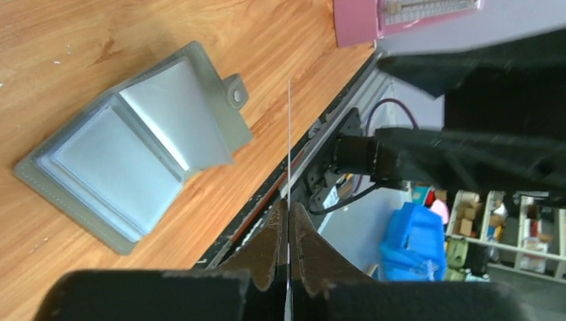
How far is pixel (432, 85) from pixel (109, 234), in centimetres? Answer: About 24.9 centimetres
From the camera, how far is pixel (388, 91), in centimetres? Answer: About 75.0 centimetres
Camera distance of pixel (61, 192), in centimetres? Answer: About 22.6 centimetres
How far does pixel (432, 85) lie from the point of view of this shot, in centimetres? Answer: About 19.2 centimetres
